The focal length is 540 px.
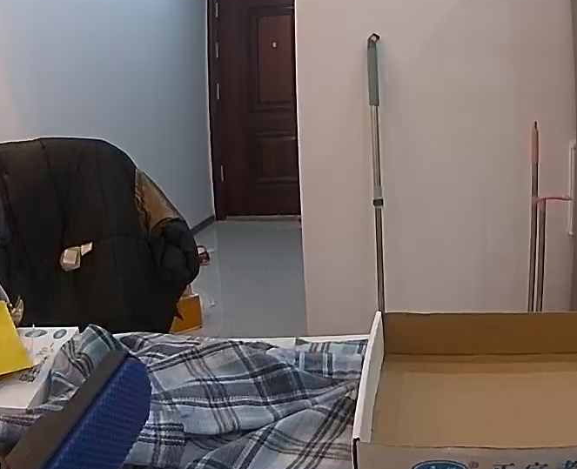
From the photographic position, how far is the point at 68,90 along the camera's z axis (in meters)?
2.457

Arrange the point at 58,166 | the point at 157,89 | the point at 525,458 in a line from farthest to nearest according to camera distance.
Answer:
the point at 157,89
the point at 58,166
the point at 525,458

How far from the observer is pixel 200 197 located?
441.3 centimetres

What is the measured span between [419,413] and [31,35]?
238.5 cm

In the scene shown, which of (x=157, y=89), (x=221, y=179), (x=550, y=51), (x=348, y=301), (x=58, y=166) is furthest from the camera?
(x=221, y=179)

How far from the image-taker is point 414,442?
325 mm

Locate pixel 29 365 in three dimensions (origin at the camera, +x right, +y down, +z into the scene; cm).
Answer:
(-22.1, 11.1, 40.5)

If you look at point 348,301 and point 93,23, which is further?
point 93,23

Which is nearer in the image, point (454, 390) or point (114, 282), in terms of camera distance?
point (454, 390)

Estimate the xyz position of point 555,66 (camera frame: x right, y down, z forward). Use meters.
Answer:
(0.872, -0.554, 1.544)

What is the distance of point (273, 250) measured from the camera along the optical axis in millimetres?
3644

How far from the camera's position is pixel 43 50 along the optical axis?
2215mm

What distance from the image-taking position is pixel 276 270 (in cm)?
320.7

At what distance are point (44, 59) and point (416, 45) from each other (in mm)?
1691

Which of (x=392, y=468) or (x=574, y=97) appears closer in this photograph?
(x=392, y=468)

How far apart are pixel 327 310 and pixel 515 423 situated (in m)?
1.562

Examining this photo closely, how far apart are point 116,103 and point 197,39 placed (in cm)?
150.7

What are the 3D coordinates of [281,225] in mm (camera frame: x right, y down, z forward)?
(-57, -70, 4347)

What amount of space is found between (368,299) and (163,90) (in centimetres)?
244.9

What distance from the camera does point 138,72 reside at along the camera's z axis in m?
3.215

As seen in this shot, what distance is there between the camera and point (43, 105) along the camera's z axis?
7.447 feet

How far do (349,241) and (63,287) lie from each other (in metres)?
0.944

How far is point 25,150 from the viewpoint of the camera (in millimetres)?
1400
